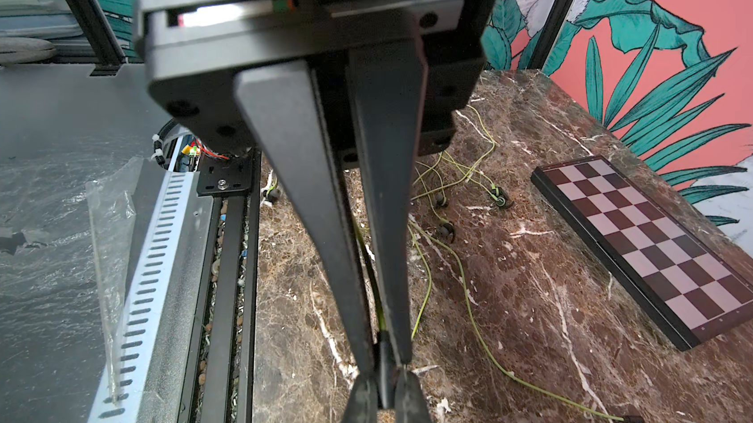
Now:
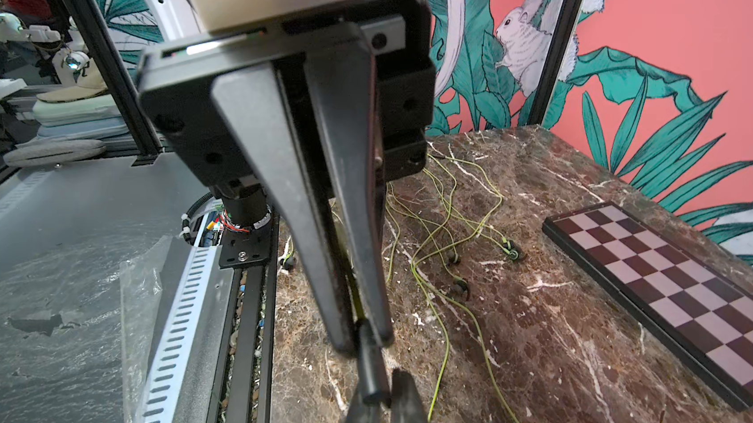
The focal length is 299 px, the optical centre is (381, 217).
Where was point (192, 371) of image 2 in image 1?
[173, 296]
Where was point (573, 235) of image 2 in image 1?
[560, 186]
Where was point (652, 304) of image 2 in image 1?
[624, 255]
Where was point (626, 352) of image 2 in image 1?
[594, 298]
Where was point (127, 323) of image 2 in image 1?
[99, 246]
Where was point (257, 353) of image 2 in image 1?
[240, 282]
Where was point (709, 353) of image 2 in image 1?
[667, 301]
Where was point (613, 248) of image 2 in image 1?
[596, 201]
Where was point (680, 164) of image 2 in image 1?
[673, 122]
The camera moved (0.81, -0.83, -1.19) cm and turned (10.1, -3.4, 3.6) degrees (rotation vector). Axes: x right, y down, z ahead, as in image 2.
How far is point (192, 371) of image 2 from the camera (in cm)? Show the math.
Same point in image 1: (173, 296)
Lens distortion: small, but non-square pixels can throw off triangulation
Depth ≈ 33.1 cm
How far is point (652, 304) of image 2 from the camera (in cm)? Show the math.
Same point in image 1: (624, 255)
Lens distortion: small
Corrected for the turn = (624, 255) rotated by (-10.1, 3.4, -3.6) degrees = (668, 296)
Disparity in x = 668 - 652 = 16 px
Pixels from centre = 668 - 381 = 287 px
Depth = (focal length × move right - pixels from centre × move ahead) / disparity = (299 × 0.81 - 287 × (-1.19)) / 16 = (242.19 - (-341.53)) / 16 = 583.72 / 16 = 36.5 cm
